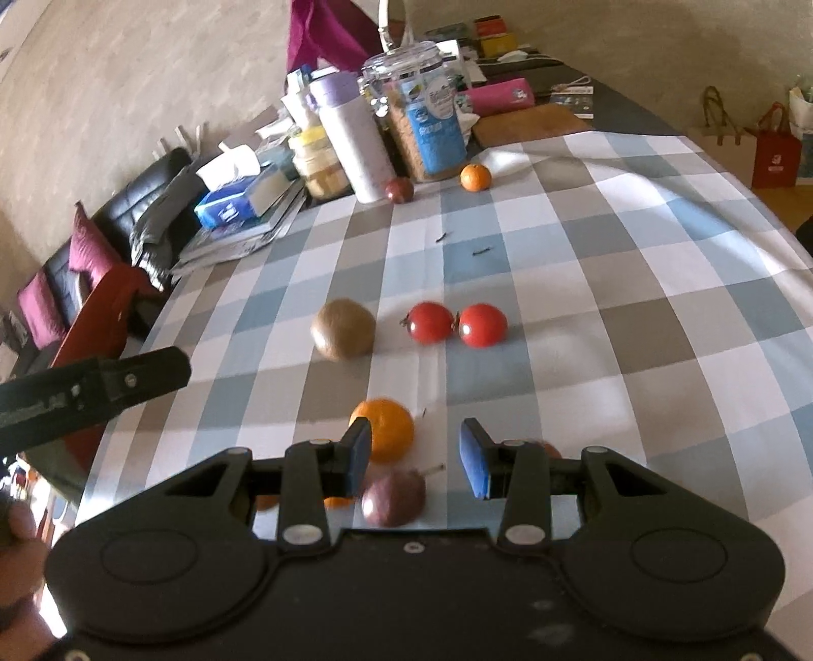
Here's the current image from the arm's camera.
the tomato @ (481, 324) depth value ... 27.7 cm
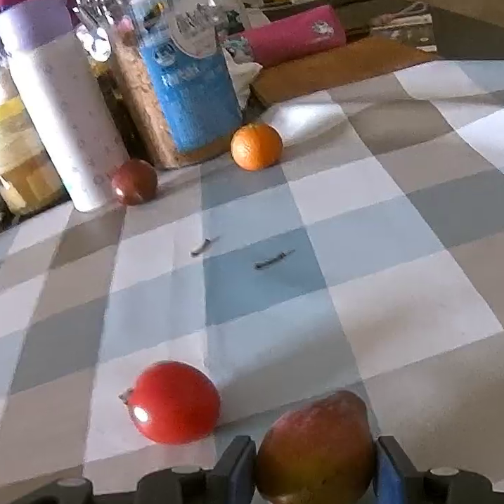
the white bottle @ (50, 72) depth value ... 34.4 cm
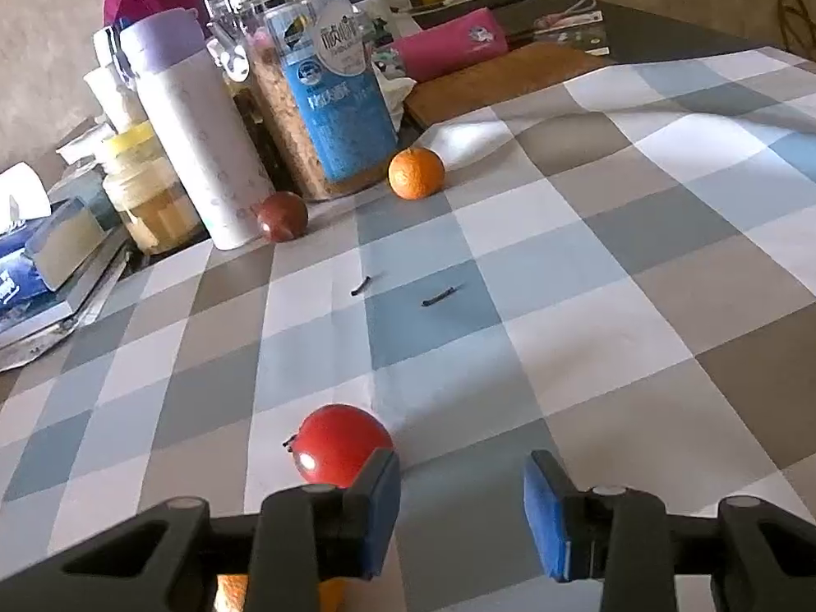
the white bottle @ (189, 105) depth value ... 39.6 cm
